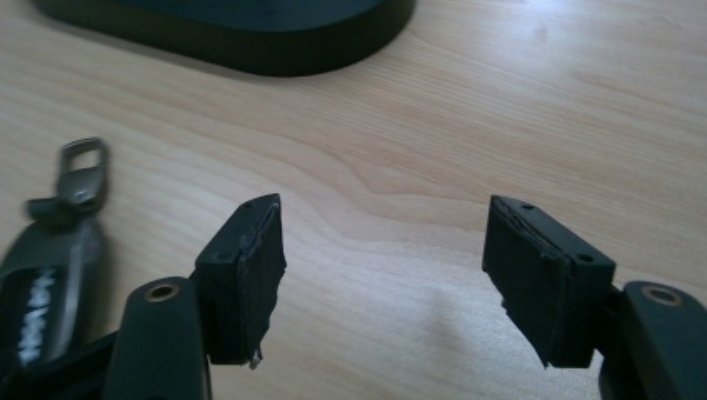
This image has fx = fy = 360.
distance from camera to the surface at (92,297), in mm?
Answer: The camera is 138 millimetres from the surface at (92,297).
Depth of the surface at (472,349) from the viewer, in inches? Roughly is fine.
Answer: I'd estimate 5 inches.
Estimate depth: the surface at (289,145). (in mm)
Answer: It's 180 millimetres away.
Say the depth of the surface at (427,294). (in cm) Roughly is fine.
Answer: Close to 14 centimetres.
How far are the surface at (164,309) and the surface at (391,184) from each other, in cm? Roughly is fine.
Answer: The distance is about 12 centimetres.
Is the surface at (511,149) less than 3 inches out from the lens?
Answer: No
